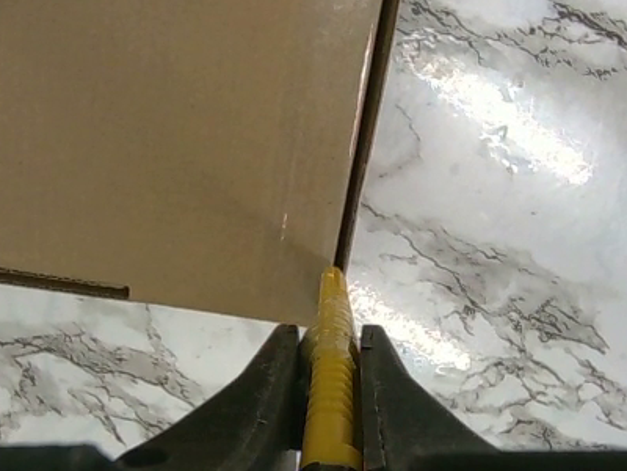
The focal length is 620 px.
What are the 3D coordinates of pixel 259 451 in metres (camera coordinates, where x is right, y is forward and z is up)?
(-0.007, 0.077, -0.027)

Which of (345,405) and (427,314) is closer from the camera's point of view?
(345,405)

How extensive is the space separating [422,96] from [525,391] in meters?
0.14

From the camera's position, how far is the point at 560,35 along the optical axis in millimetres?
230

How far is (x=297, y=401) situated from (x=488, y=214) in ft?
0.53

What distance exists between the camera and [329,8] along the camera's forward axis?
0.17 metres

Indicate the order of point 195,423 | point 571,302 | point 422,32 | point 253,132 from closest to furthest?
point 195,423 < point 253,132 < point 422,32 < point 571,302

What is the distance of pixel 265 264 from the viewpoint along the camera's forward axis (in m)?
0.19

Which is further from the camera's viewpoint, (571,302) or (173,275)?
(571,302)

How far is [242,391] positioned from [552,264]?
0.19 m

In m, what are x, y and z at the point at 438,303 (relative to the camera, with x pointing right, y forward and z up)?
(0.054, 0.261, -0.029)

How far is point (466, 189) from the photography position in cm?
24.7

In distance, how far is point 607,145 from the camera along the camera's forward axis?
241 millimetres

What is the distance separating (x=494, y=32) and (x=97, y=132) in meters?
0.15

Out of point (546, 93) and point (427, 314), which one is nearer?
point (546, 93)

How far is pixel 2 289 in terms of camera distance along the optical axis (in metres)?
0.26

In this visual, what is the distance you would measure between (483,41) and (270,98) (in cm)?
10.0

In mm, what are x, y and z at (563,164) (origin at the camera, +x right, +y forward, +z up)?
(101, 244, 29)

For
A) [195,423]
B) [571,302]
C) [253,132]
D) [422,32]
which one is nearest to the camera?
[195,423]

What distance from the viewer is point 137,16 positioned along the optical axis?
17.4cm

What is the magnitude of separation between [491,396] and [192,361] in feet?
0.44

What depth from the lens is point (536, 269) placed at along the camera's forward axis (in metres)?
0.26

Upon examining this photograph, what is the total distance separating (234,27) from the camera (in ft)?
0.57
